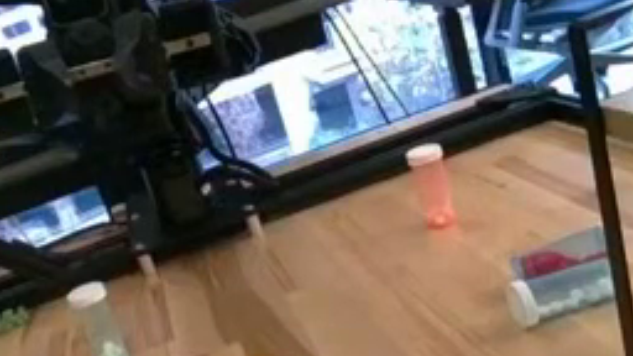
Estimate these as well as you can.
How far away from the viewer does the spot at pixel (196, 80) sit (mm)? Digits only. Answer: 619
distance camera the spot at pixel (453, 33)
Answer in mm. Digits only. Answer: 2960
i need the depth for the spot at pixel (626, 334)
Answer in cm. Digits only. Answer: 36.2
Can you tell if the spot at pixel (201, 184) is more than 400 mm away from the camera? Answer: Yep
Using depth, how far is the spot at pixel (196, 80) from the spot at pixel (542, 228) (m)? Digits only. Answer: 0.277
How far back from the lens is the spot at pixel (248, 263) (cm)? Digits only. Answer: 68.5
